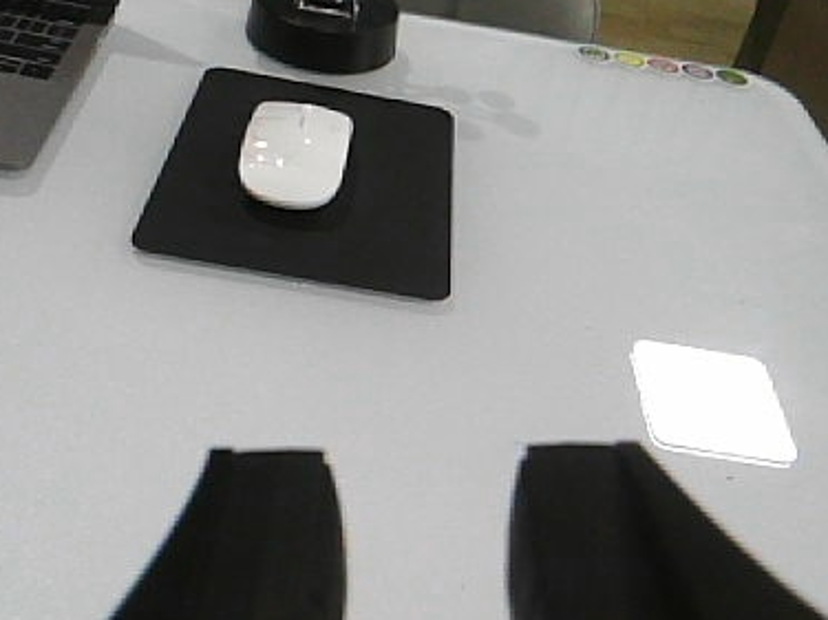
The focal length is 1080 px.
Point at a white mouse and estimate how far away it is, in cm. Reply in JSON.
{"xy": [299, 142], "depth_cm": 60.8}
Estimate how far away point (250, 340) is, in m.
0.50
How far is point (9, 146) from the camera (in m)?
0.58
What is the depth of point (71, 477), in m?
0.42
